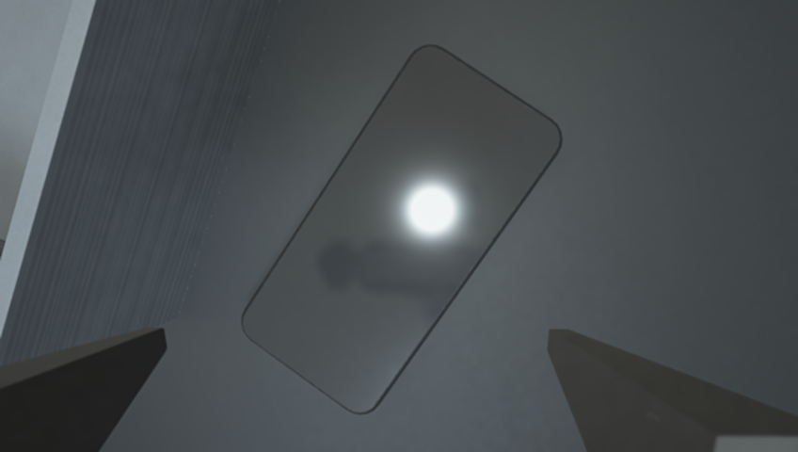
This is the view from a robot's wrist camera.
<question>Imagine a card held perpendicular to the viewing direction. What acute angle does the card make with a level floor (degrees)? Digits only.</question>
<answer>6</answer>
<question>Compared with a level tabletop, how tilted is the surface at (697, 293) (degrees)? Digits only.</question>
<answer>0</answer>
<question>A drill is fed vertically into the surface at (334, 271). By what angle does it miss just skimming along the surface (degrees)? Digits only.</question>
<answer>90</answer>
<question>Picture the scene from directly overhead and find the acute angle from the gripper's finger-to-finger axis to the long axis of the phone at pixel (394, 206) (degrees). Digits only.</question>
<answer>56</answer>
